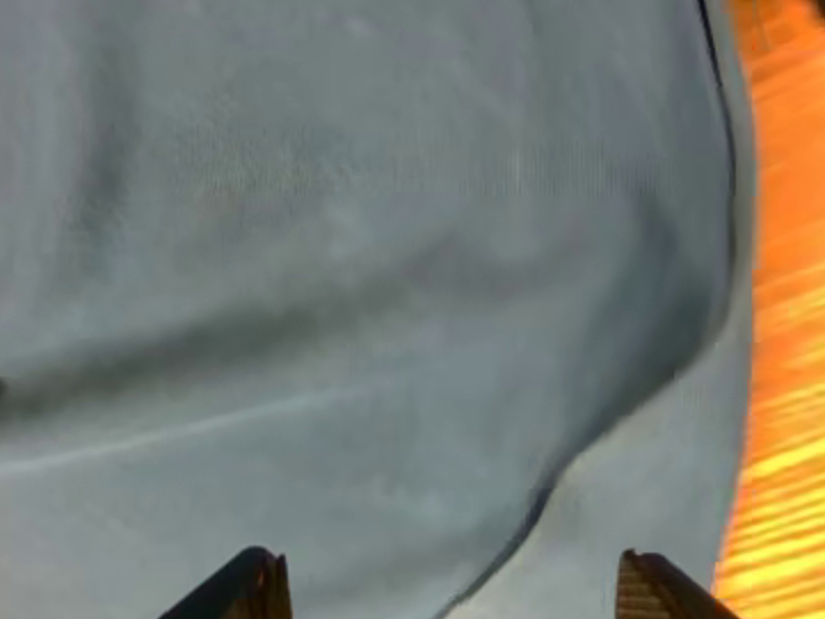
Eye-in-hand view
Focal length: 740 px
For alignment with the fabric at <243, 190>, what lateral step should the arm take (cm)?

Left: 5.7 cm

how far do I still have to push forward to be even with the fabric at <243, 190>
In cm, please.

12.2 cm

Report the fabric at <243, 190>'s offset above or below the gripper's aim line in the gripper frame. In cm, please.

Up: 1.8 cm

